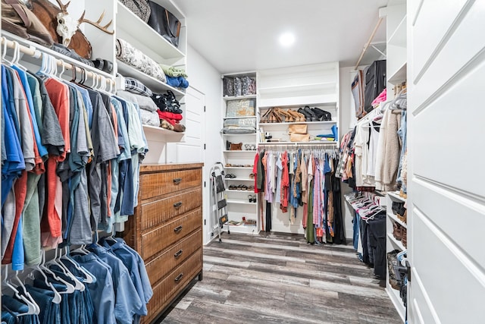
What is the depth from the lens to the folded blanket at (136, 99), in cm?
176.2
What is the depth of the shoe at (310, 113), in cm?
379.3
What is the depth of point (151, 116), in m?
1.839
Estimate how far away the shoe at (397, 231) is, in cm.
194.8
